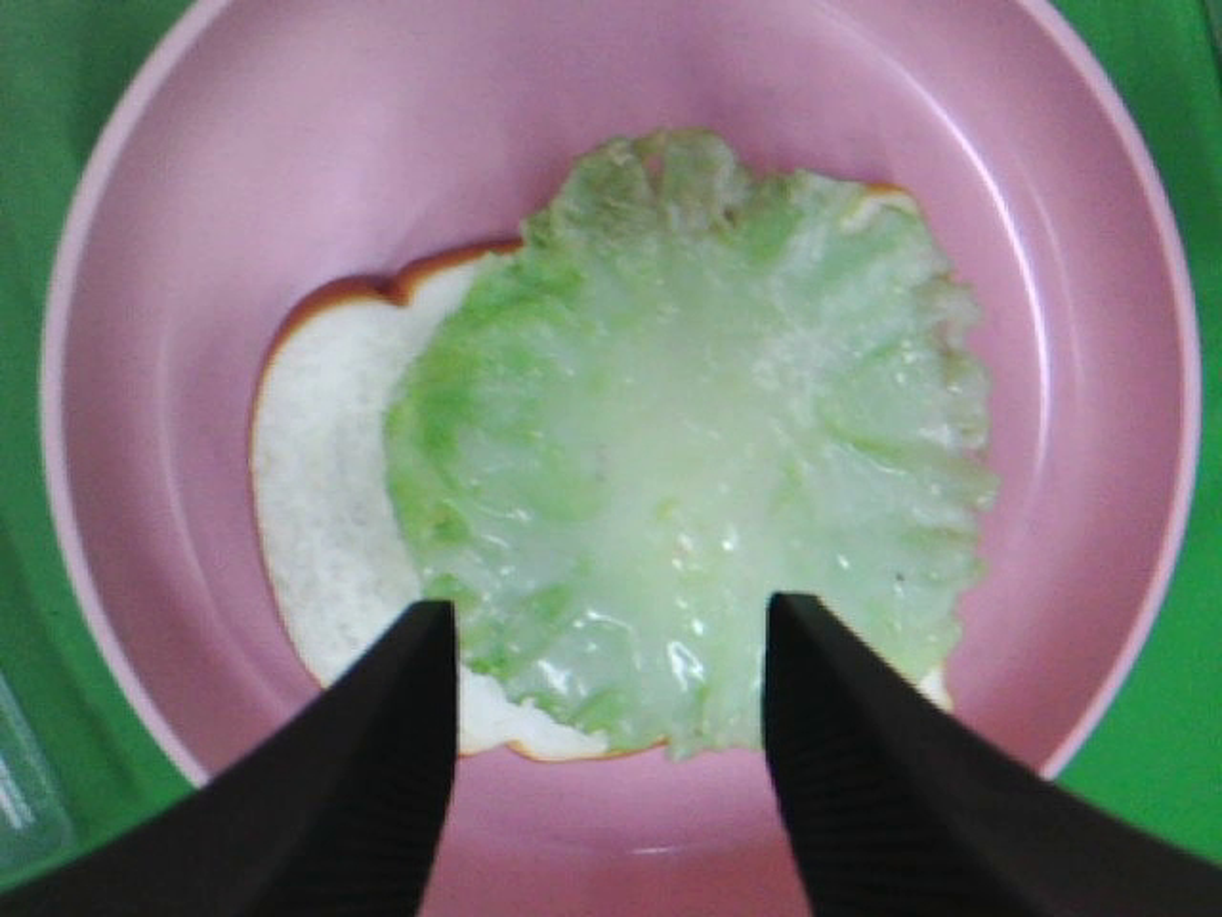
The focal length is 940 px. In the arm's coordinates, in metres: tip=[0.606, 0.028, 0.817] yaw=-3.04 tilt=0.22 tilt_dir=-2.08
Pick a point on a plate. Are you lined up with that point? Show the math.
Plate: pixel (302, 144)
Going straight down, the gripper lands at: (565, 534)
Gap right in the picture ≈ -0.048 m
Gap up in the picture ≈ 0.069 m
Picture right, in the arm's axes = (cos(yaw), sin(yaw)) = (cos(-3.04), sin(-3.04)) = (-0.995, -0.101)
Picture up, in the arm's axes = (-sin(yaw), cos(yaw)) = (0.101, -0.995)
Move = gap right * picture right + gap up * picture up = -0.048 * (-0.995, -0.101) + 0.069 * (0.101, -0.995) = (0.055, -0.064) m
New position = tip + move = (0.606, 0.028) + (0.055, -0.064) = (0.661, -0.036) m
Length of the move = sqrt(0.055^2 + (-0.064)^2) = 0.084 m
Lined up (within 0.02 m)? 0.084 >= 0.02, so no
